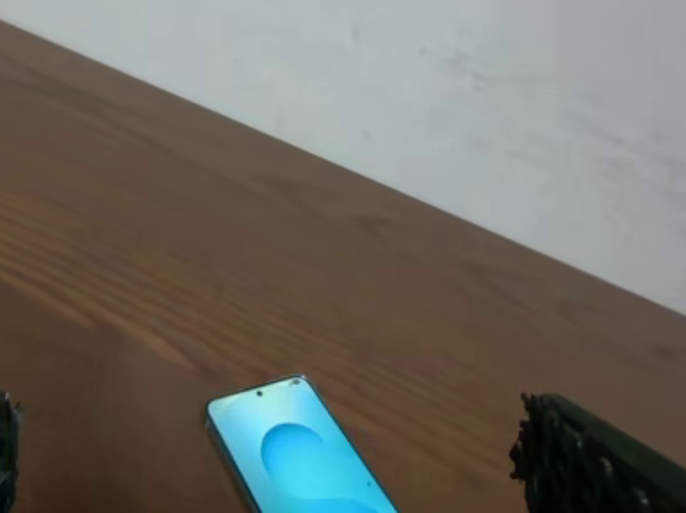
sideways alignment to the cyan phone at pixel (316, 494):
0.024 meters right
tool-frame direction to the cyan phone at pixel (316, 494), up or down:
down
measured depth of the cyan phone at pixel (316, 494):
0.273 meters
